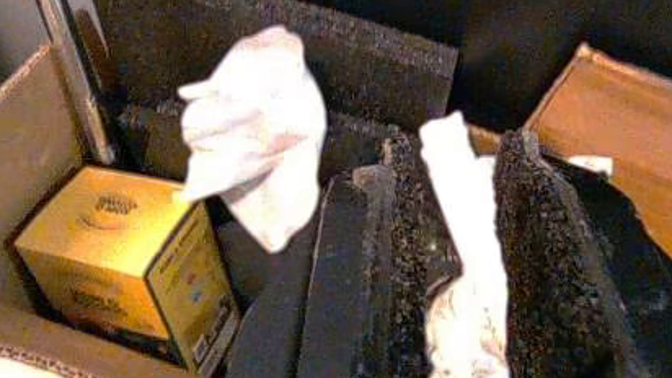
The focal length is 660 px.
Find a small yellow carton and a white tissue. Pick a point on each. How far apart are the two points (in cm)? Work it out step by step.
Small yellow carton: pixel (121, 256), depth ≈ 43.0 cm
White tissue: pixel (252, 118), depth ≈ 39.4 cm
Gap in the image plane ≈ 13.0 cm
Depth gap = 43.0 − 39.4 = 3.6 cm
Total distance = √(gap in the image plane² + depth gap²) = √(13.0² + 3.6²) = 13.5 cm
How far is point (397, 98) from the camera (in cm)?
40.1
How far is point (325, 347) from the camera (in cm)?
6.5
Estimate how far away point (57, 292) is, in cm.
46.1
